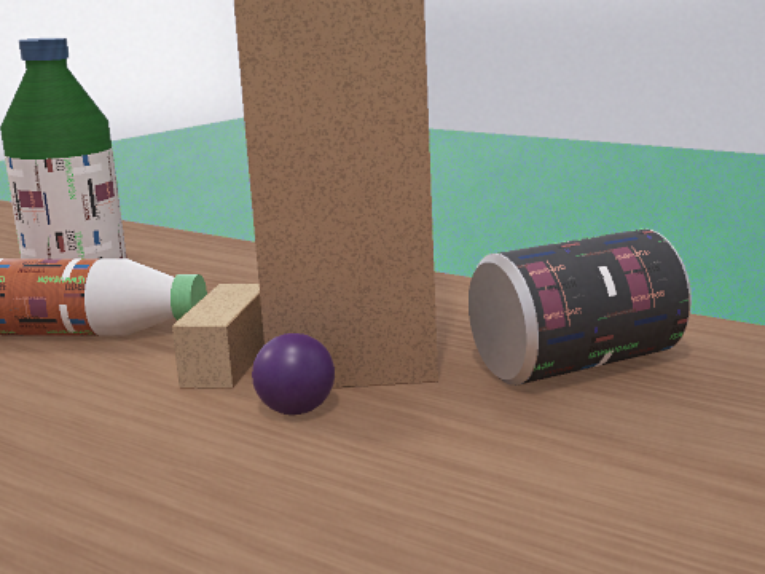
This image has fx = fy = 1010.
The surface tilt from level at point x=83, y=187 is 90 degrees.
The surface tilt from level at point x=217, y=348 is 90 degrees.
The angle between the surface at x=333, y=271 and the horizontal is 90 degrees.
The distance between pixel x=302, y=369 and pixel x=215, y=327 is 7.4cm.
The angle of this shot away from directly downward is 73 degrees.
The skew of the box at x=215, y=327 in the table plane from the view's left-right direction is 80 degrees.
